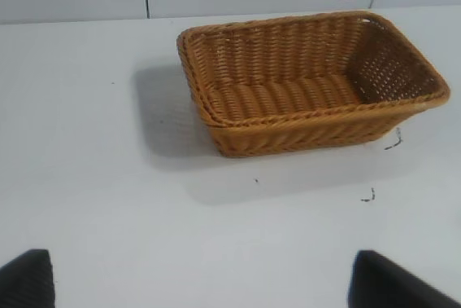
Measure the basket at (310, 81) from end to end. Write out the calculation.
Actual size ≈ 25.8 cm
Edge pixels: (191, 95), (434, 68)
Apparent size = √((434 − 191)² + (95 − 68)²) = 244 px
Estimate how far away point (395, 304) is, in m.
0.100
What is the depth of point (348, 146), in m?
0.481
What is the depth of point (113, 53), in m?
0.574
